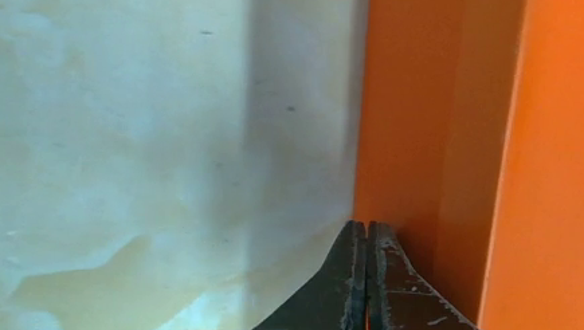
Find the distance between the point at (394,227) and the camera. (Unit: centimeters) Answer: 15.2 cm
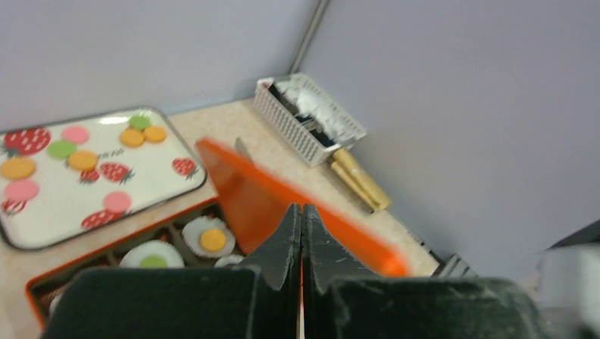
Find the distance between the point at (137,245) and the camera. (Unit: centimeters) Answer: 56.9 cm
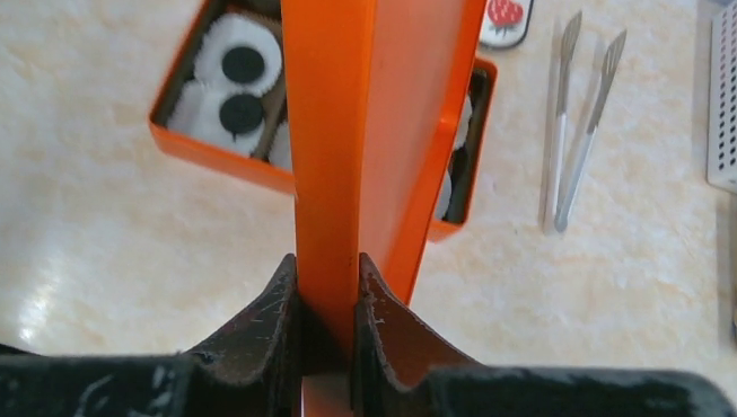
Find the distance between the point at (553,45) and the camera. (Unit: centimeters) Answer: 63.6 cm
